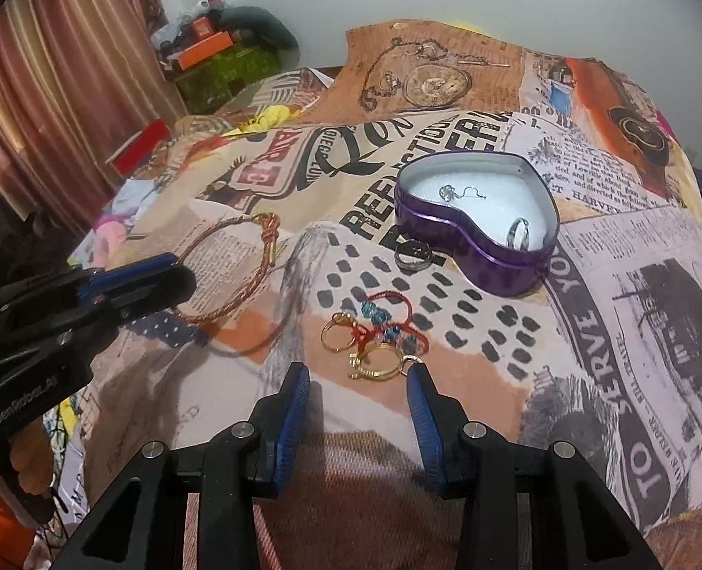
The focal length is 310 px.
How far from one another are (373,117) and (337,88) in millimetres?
165

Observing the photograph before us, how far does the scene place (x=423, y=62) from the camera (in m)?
0.470

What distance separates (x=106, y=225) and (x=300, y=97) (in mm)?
696

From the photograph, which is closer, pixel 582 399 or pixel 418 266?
pixel 582 399

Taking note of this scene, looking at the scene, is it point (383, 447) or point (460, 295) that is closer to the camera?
point (383, 447)

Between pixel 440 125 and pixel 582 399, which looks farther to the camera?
pixel 440 125

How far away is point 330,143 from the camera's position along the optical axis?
0.961ft

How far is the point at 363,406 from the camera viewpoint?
11.7cm

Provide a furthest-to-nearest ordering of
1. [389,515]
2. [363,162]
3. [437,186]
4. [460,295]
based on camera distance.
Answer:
[363,162], [437,186], [460,295], [389,515]

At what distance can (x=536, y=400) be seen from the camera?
0.109 meters

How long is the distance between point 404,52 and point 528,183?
503 millimetres

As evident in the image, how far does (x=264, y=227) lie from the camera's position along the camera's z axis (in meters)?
0.230

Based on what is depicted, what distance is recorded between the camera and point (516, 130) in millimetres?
240

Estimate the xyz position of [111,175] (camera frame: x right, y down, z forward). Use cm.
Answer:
(-89.1, -42.0, 83.0)

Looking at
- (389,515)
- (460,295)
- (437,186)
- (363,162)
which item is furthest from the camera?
(363,162)

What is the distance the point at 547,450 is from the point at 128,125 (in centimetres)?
199.9

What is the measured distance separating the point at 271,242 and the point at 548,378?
0.192m

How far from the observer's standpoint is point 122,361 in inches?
6.67

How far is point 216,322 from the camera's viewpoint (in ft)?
0.519

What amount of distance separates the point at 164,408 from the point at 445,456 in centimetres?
13.3

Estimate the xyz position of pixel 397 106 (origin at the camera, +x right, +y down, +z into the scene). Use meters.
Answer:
(0.081, -0.315, 0.471)

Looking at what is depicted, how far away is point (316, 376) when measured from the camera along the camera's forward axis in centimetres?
13.2

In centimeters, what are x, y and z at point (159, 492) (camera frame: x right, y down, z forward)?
(-4.5, 4.8, 4.9)
